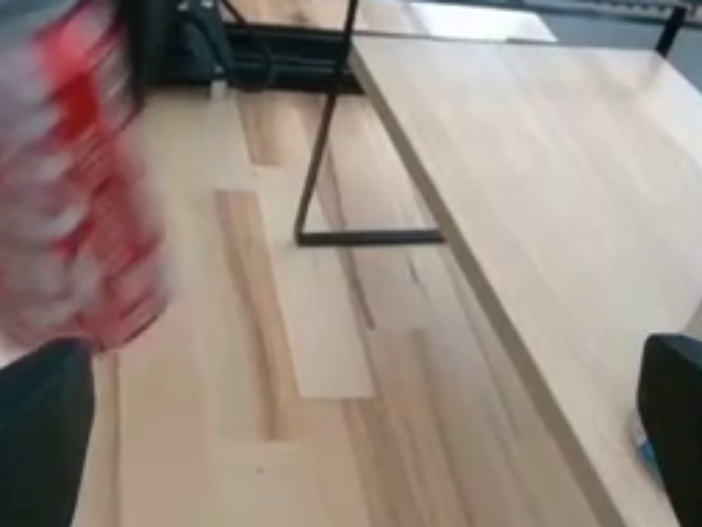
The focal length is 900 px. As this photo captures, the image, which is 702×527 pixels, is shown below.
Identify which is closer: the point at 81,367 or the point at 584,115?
the point at 81,367

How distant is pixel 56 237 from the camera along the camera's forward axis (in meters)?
0.249

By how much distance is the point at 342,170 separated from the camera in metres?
0.640

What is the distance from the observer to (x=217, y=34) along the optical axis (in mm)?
680

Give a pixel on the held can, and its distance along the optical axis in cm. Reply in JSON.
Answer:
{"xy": [26, 156], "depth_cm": 23.1}

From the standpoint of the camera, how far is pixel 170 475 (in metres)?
0.423

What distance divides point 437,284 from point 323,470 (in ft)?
0.545

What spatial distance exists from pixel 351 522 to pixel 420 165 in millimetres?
169

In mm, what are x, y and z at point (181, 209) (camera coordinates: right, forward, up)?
(-109, 570, 35)

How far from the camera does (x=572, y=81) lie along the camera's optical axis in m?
0.491

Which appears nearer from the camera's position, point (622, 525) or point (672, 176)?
point (622, 525)

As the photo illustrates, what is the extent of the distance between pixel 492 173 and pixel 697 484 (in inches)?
12.36

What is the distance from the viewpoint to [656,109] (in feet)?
1.601

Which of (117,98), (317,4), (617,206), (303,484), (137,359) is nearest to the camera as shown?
(117,98)

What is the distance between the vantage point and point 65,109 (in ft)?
0.750

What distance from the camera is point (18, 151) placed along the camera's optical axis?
0.751 ft

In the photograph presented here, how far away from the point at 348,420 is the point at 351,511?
0.055m

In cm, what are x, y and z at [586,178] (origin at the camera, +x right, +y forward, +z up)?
(10.7, 41.7, 3.9)
